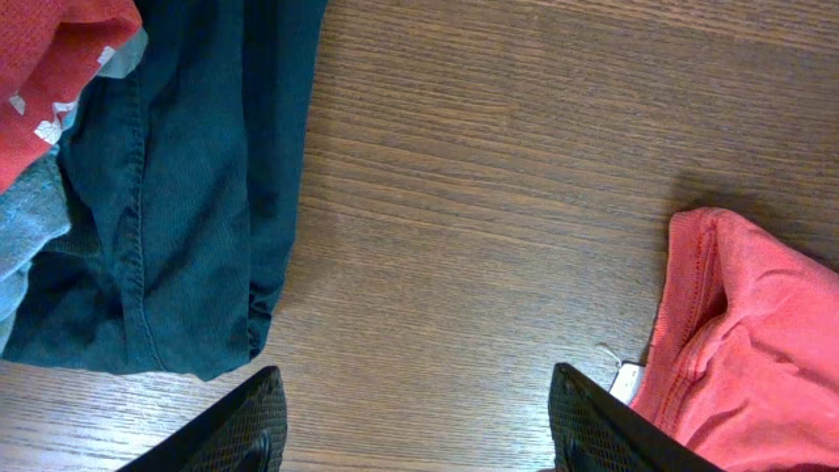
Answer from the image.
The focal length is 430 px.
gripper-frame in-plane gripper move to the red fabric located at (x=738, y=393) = right by 16 cm and down by 9 cm
